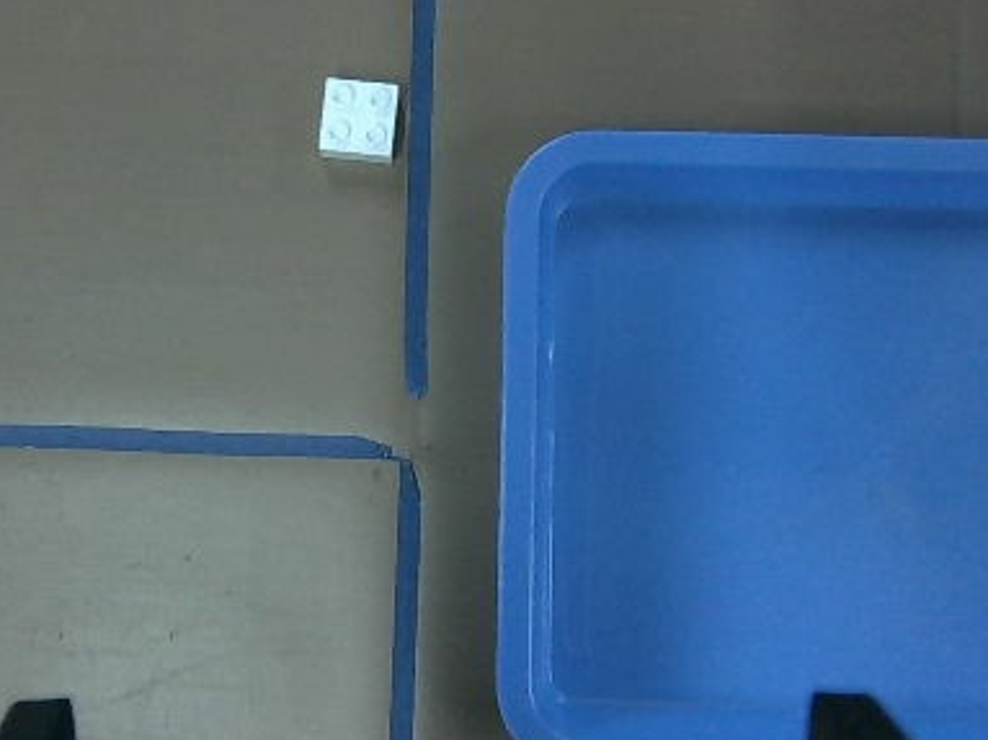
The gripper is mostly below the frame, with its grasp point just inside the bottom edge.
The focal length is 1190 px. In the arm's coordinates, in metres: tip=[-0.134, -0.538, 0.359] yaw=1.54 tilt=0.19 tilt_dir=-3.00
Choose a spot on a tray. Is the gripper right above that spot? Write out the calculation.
Tray: at (839, 390)
Where the gripper would land: (414, 479)
Offset right in the image ≈ 0.186 m
Offset up in the image ≈ 0.038 m
Image right, in the arm's axes = (cos(yaw), sin(yaw)) = (cos(1.54), sin(1.54)) = (0.031, 1.000)
Image up, in the arm's axes = (-sin(yaw), cos(yaw)) = (-1.000, 0.031)
Move = offset right × image right + offset up × image up = 0.186 × (0.031, 1.000) + 0.038 × (-1.000, 0.031) = (-0.032, 0.187) m
New position = tip + move = (-0.134, -0.538) + (-0.032, 0.187) = (-0.166, -0.351) m
Distance to move = √((-0.032)² + 0.187²) = 0.190 m
Lined up (within 0.02 m)? 0.190 ≥ 0.02, so no
